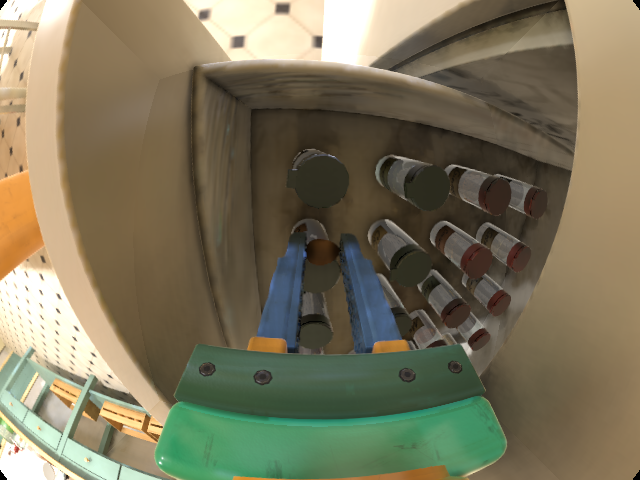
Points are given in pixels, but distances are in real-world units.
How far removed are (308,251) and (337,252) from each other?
0.066ft

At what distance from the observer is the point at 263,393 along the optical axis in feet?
0.153

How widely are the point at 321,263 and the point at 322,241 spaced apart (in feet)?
0.049

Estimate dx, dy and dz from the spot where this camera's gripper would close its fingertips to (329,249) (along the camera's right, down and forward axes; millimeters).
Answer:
(4, 4, -13)

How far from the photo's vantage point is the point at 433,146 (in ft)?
0.841

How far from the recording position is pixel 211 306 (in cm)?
12.7

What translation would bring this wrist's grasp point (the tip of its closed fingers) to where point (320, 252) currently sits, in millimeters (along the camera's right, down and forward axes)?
(-2, 6, -15)

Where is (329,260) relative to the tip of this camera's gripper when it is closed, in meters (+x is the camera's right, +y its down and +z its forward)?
(0.004, 0.011, -0.009)

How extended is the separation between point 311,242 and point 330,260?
0.018 m

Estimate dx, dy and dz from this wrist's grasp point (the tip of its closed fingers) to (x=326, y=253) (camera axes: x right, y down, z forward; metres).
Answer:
(0.002, 0.006, -0.014)

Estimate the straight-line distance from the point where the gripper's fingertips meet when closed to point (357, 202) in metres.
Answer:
0.125

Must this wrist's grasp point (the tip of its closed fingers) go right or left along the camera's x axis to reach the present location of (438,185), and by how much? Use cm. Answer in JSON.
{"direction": "right", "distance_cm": 10.0}

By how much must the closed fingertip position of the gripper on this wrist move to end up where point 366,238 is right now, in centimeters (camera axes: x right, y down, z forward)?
(5.7, -0.4, 12.9)

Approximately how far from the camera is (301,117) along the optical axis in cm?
22.7

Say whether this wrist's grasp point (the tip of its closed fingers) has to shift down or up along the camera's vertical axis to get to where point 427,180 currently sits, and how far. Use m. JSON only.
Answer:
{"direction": "up", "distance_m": 0.052}

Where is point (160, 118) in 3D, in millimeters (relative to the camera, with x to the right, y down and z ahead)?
(-56, -43, 63)

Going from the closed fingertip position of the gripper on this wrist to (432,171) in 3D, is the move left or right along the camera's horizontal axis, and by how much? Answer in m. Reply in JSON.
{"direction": "right", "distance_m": 0.091}

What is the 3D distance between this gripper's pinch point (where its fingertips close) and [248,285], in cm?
10.6

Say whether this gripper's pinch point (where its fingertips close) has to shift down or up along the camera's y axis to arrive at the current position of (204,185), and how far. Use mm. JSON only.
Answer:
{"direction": "up", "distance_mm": 29}

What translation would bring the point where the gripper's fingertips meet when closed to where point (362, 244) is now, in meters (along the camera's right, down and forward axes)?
(0.052, 0.003, 0.132)
